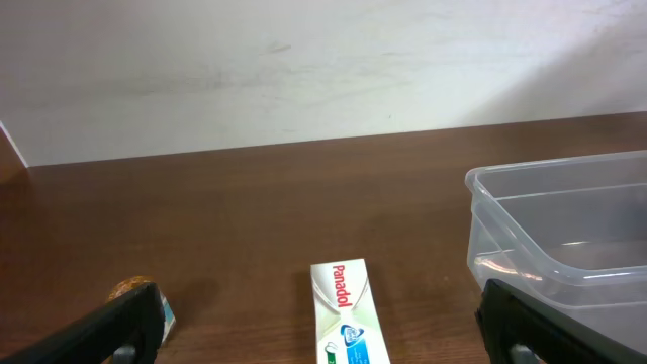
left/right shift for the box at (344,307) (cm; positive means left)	-1.6
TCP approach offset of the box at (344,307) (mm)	117
